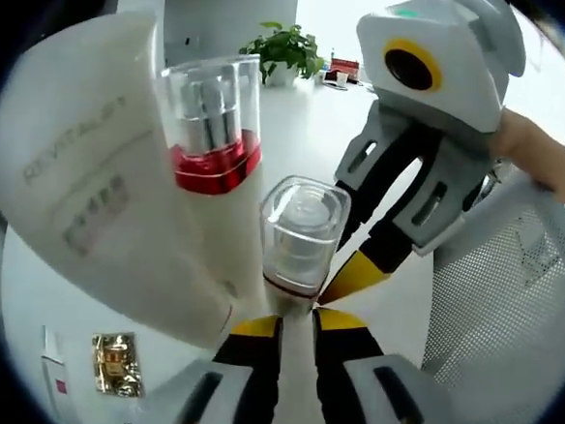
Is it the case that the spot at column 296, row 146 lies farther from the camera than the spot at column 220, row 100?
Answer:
yes
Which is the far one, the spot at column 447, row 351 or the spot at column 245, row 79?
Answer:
the spot at column 447, row 351
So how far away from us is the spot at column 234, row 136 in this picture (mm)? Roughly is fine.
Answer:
76 millimetres
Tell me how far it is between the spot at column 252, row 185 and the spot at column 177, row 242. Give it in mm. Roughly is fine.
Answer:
41 millimetres
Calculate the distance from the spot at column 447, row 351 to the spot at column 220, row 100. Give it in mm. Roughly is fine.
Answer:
234 millimetres
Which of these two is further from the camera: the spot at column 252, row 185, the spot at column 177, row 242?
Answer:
the spot at column 252, row 185
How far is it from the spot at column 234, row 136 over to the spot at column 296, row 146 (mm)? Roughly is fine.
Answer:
295 millimetres
